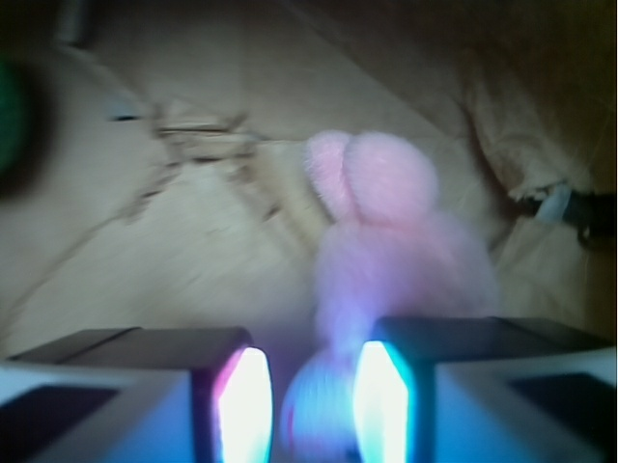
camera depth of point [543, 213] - 94 millimeters
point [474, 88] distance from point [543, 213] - 45 millimeters
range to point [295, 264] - 93 millimeters
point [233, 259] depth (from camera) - 93 millimeters
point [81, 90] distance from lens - 94 millimeters
